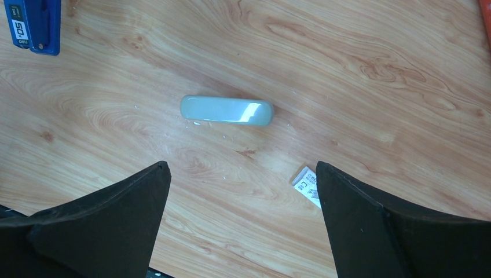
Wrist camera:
Question: Is the stapler at (33, 14) beyond where the jaws end up after a 40 centimetres advance along their pointing direction? (yes/no)
Answer: No

Question: Lateral offset direction of the stapler at (33, 14) relative to the TCP: left or right?
Answer: Left

